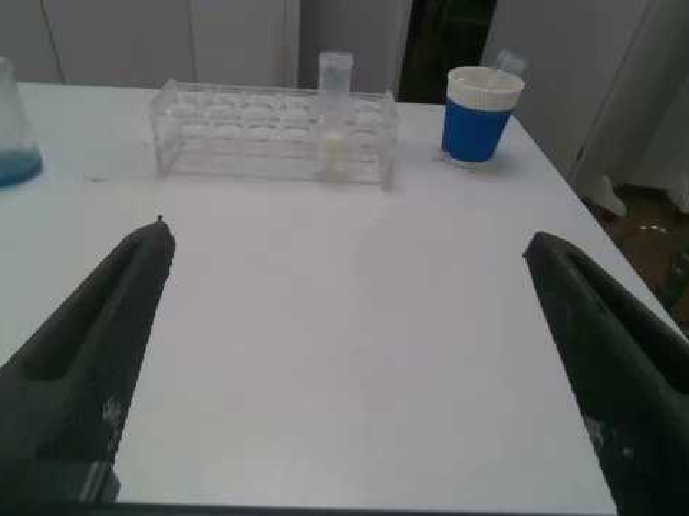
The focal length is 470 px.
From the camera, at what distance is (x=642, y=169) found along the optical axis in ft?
6.12

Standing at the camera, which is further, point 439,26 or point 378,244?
point 439,26

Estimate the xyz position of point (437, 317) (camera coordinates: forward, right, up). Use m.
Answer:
(0.345, 0.067, -0.043)

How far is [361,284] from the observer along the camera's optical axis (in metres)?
0.36

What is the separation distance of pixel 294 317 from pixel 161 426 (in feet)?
0.38

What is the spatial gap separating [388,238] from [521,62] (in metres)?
0.26

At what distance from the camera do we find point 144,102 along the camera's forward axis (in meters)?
0.61

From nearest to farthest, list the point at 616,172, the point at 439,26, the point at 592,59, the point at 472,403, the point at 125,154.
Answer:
1. the point at 472,403
2. the point at 125,154
3. the point at 592,59
4. the point at 616,172
5. the point at 439,26

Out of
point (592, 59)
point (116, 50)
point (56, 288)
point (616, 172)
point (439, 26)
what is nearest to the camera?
point (56, 288)

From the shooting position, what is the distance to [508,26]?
141.5 cm

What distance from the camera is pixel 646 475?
0.253ft

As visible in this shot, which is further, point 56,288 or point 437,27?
point 437,27

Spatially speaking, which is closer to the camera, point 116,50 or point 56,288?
point 56,288

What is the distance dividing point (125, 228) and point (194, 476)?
236 millimetres

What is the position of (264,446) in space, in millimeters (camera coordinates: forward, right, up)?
(255, -45, -105)

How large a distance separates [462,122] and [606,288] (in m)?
0.43

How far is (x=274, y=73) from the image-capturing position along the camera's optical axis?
3.548 feet

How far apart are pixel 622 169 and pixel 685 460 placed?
6.732 ft

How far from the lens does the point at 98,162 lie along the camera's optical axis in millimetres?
476

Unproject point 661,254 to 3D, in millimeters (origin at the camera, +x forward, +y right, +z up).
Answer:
(1606, 1042, 11)

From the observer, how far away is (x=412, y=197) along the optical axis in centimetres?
47.2

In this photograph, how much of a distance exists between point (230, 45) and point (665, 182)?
169.8 centimetres

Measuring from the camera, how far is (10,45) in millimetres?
1222
